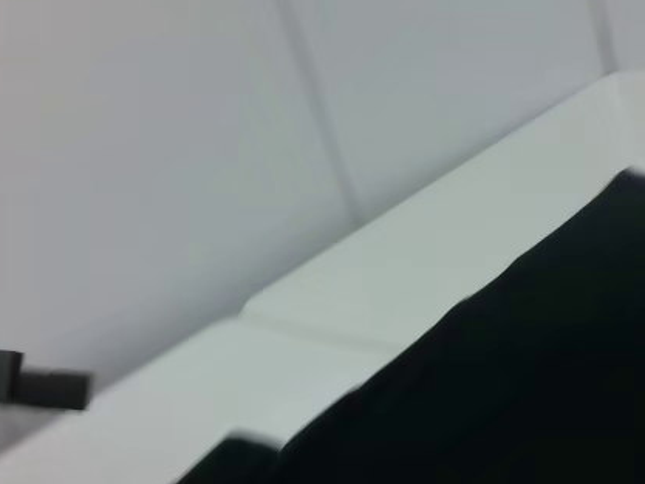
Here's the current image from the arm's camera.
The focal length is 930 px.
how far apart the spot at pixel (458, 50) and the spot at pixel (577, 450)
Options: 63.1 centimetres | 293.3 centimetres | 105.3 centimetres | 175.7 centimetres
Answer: 63.1 centimetres
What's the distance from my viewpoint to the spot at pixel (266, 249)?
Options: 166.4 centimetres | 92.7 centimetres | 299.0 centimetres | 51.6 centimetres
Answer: 92.7 centimetres
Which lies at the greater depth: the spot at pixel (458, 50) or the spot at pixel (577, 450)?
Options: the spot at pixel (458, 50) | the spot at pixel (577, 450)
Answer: the spot at pixel (458, 50)
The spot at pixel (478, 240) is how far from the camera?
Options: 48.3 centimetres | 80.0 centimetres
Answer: 80.0 centimetres
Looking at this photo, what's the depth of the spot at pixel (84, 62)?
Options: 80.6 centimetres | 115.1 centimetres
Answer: 80.6 centimetres
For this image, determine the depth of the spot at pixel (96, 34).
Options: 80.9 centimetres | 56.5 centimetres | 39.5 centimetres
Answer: 80.9 centimetres
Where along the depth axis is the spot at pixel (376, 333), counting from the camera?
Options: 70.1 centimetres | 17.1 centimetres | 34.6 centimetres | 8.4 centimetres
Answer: 70.1 centimetres
